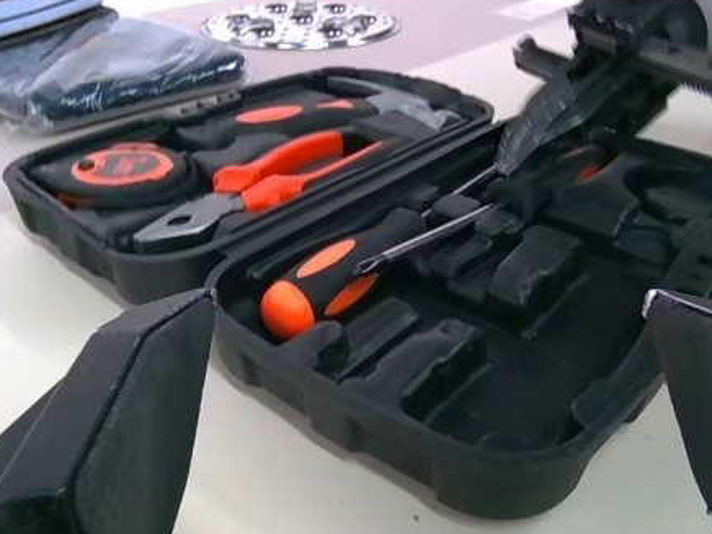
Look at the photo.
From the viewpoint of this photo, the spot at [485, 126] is 36.7 centimeters away.
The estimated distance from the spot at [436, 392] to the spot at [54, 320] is 15.0 centimeters.
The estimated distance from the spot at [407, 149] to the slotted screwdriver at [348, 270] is 10.7 centimeters.
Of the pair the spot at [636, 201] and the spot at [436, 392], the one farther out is the spot at [636, 201].
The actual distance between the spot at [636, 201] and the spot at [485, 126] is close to 11.0 centimeters.
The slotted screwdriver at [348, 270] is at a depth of 23.9 centimeters.
